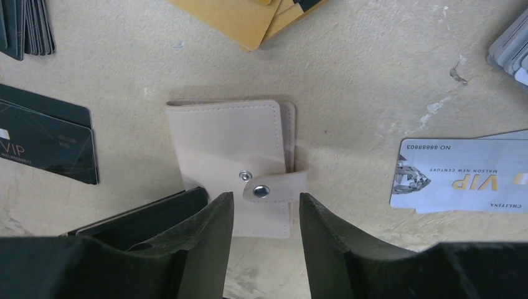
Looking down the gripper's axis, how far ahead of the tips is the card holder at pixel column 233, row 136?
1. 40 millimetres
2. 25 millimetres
1

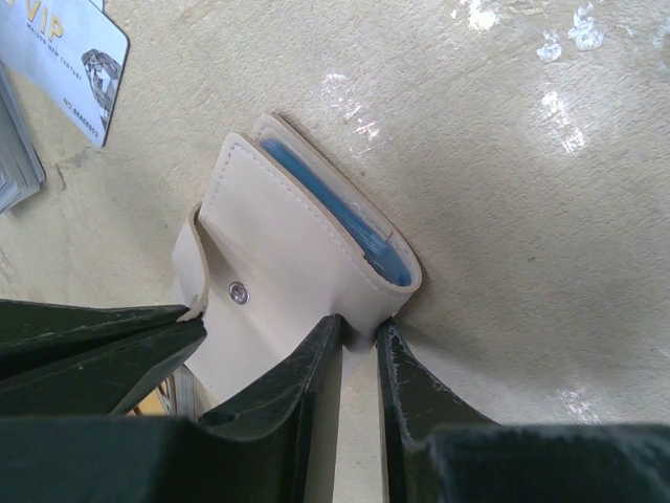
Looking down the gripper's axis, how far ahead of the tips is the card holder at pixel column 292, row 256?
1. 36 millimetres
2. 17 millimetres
2

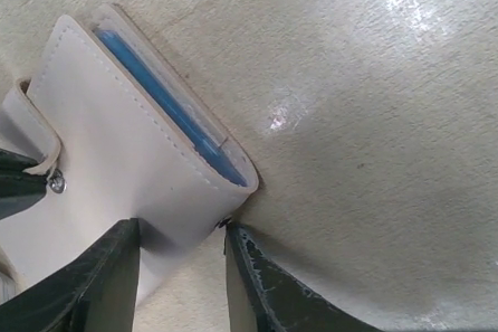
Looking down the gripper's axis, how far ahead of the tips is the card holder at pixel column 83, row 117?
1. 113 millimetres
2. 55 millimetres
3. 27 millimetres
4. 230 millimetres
3

